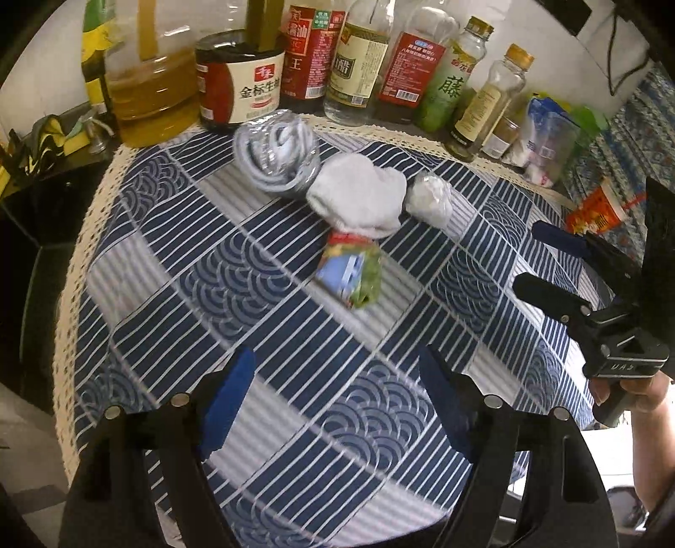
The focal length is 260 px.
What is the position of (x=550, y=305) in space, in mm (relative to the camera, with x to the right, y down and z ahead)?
(119, 13, 111)

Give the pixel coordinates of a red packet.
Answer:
[595,214]

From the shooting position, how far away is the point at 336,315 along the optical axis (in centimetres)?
19.7

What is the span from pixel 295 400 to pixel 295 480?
6.2 centimetres

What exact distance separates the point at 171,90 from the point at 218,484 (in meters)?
0.373

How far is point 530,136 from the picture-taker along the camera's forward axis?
305 mm

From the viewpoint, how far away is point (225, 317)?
17.8 centimetres

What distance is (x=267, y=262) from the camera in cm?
20.1

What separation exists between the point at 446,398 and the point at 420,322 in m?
0.132

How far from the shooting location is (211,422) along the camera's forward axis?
6.7 centimetres

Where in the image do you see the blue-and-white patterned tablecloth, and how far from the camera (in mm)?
(253, 269), 196 mm

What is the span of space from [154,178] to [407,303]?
27.9cm

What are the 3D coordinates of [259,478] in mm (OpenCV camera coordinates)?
(-55, 137, 137)

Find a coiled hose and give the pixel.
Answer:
(276, 153)

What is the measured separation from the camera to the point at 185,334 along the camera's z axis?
0.165 metres

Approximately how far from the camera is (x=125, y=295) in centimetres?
16.0

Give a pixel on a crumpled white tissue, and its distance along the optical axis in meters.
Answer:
(359,197), 0.188 meters

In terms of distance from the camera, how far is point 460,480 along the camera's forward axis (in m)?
0.160

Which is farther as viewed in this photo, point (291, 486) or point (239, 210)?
point (239, 210)

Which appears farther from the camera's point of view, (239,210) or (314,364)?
(239,210)

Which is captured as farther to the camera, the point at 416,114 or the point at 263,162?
the point at 416,114

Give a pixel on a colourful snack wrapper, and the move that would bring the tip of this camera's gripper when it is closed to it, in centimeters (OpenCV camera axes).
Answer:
(350, 273), offset (0.9, -4.0, 5.7)
